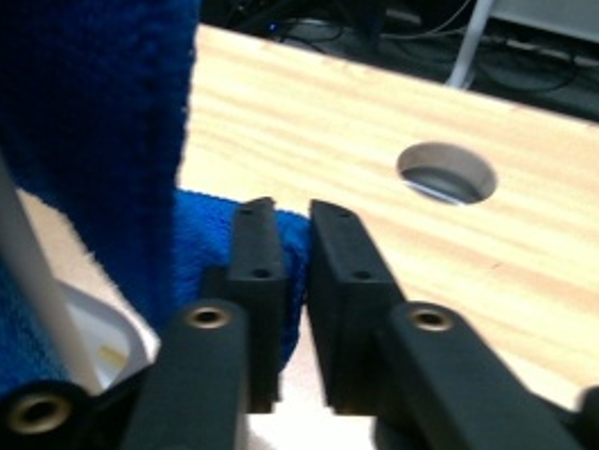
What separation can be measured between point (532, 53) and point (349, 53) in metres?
0.61

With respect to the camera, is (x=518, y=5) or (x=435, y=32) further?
(x=435, y=32)

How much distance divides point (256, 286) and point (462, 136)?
23.4cm

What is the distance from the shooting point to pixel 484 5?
4.340 ft

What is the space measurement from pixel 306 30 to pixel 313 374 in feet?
5.79

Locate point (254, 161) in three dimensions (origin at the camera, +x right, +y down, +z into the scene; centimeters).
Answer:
(-2.4, -3.3, 25.7)

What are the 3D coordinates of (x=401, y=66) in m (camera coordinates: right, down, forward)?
(0.325, -0.515, 1.637)

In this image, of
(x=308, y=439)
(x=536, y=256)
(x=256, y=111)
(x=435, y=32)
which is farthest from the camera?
(x=435, y=32)

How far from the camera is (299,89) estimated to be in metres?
0.31

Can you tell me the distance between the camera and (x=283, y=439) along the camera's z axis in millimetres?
158

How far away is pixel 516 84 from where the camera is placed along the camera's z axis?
159.5 cm

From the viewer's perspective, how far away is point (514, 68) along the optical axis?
1661 mm

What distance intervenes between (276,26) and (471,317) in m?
1.68

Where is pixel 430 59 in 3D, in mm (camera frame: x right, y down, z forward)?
(429, -548, 1678)

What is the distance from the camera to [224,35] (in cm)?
35.7

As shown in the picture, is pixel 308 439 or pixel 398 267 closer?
pixel 308 439

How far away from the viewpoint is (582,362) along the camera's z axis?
188 millimetres

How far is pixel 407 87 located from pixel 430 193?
0.326 ft

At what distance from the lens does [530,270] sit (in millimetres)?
218

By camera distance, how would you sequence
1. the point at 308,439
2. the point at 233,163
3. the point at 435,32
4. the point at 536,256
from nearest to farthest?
the point at 308,439 < the point at 536,256 < the point at 233,163 < the point at 435,32

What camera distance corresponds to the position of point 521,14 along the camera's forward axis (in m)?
1.34
